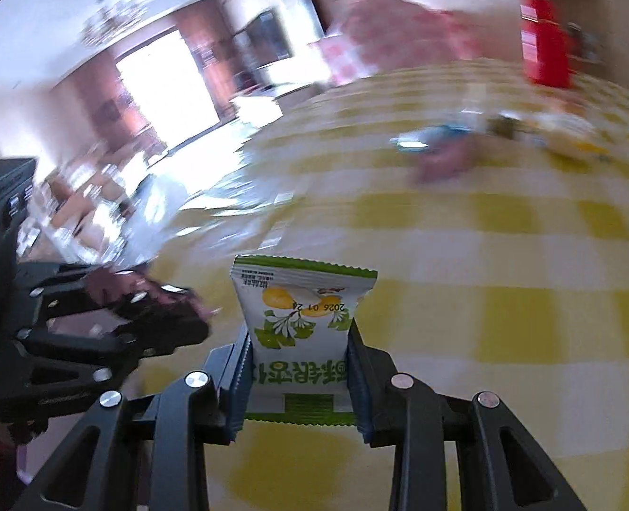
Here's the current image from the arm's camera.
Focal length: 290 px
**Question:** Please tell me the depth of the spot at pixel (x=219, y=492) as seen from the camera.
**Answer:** 118mm

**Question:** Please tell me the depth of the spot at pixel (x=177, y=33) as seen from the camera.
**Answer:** 3353mm

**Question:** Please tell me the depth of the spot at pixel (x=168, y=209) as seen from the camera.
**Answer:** 2637mm

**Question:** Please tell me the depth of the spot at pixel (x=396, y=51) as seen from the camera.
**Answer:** 1001mm

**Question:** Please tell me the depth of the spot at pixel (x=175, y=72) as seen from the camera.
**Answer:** 3720mm

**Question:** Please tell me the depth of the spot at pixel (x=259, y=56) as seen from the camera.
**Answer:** 3432mm

